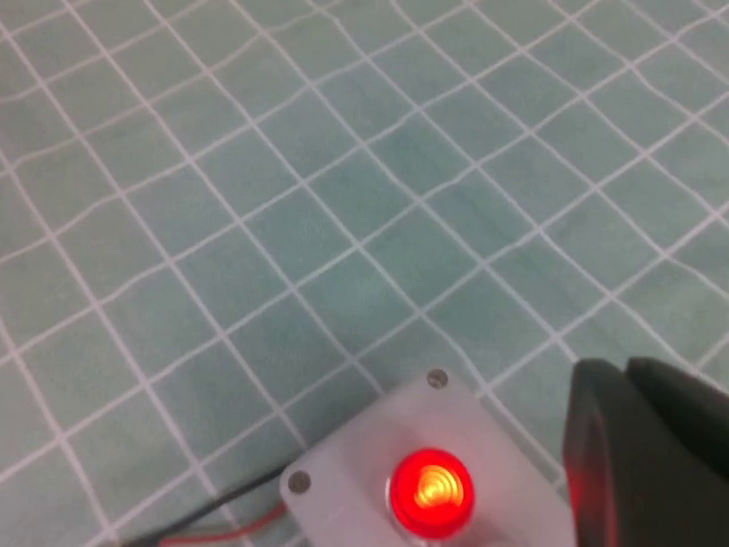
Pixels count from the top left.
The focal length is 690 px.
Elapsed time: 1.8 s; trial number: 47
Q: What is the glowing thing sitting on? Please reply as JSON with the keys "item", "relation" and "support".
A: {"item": "glowing red button", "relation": "on", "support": "white box"}
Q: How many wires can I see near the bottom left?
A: Two wires
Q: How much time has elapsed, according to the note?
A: The elapsed time is 1.8 s.
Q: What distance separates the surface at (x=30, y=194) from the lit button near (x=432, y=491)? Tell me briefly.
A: approx 268 mm
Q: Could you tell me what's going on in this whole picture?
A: A white box with a lit red button sits on a green surface patterned with a grid of pale lines. A black wire and a red wire run to the left side of the box. A dark, blurry object, probably part of the gripper, pokes in at the lower right.
